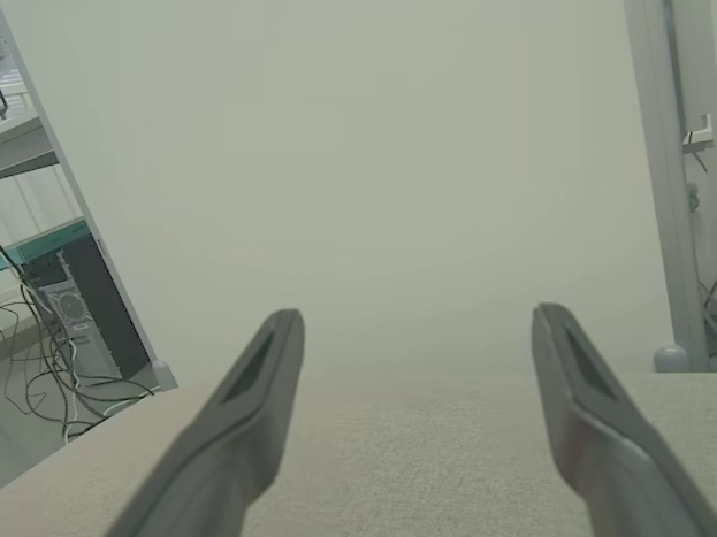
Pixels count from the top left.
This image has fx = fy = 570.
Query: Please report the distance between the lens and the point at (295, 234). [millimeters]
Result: 887 millimeters
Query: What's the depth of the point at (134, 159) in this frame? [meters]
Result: 1.011 meters
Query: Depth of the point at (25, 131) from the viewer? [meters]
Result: 1.168 meters
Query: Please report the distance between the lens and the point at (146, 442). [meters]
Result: 0.562 meters
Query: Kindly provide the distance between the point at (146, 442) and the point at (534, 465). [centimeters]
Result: 38.7 centimeters
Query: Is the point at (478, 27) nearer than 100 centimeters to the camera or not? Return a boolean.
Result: true
